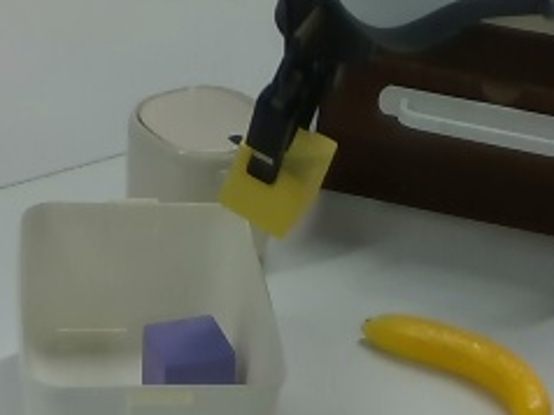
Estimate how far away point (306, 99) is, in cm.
99.2
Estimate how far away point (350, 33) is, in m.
0.94
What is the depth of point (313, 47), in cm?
94.7
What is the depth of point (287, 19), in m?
0.95
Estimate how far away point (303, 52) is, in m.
0.95
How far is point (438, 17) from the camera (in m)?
0.75
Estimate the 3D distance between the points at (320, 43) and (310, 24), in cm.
1.5
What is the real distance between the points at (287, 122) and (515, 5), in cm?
26.1
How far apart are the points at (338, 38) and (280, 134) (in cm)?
7.8
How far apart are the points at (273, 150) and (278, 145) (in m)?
0.008
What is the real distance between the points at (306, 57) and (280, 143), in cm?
6.3
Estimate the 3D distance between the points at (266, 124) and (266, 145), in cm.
2.7
